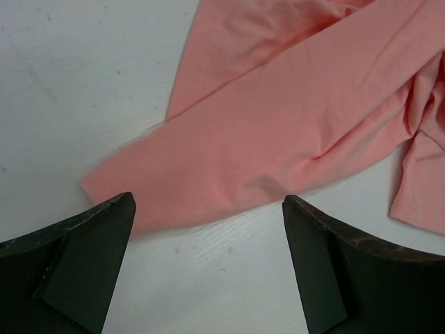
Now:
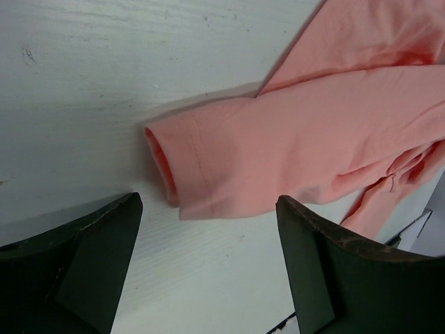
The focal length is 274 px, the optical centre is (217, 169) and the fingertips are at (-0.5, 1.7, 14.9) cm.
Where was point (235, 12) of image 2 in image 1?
[114, 93]
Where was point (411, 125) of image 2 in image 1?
[370, 77]
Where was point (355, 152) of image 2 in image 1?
[320, 130]
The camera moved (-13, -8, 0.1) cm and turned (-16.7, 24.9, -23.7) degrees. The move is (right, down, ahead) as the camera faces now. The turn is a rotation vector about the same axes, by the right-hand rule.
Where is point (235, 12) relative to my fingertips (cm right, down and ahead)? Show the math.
In image 1: (114, 93)
Lens distortion: small
Corrected for the turn = (114, 93) rotated by (16.7, -24.9, 23.7) degrees = (-10, -138)
Shift in x = -10 - 235 = -245 px
Pixels from centre = -10 - 217 = -227 px
Depth = (focal length * move right - pixels from centre * move ahead) / shift = (274 * (-13) - (-227) * 0.1) / (-245) = (-3562 - (-22.7)) / (-245) = -3539.3 / (-245) = 14.4 cm
Right of the camera = (x - centre x) * depth / focal length = (235 - 217) * 14.4 / 274 = 0.9 cm
Down from the camera = (y - centre y) * depth / focal length = (12 - 169) * 14.4 / 274 = -8.3 cm
Offset = (right, down, depth) - fingertips = (0.9, -8.3, 14.4) - (-0.5, 1.7, 14.9) = (1.4, -10.0, -0.5) cm
Between the fingers? no
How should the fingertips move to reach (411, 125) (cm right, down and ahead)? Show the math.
In image 1: (370, 77)
Lens distortion: small
Corrected for the turn = (370, 77) rotated by (16.7, -24.9, 23.7) degrees = (285, 48)
Shift in x = 285 - 411 = -126 px
Pixels from centre = 285 - 217 = 68 px
Depth = (focal length * move right - pixels from centre * move ahead) / shift = (274 * (-13) - 68 * 0.1) / (-126) = (-3562 - 6.8) / (-126) = -3568.8 / (-126) = 28.3 cm
Right of the camera: about 20.4 cm
Down from the camera: about -4.6 cm
Offset = (right, down, depth) - fingertips = (20.4, -4.6, 28.3) - (-0.5, 1.7, 14.9) = (20.9, -6.3, 13.4) cm
Between the fingers? no
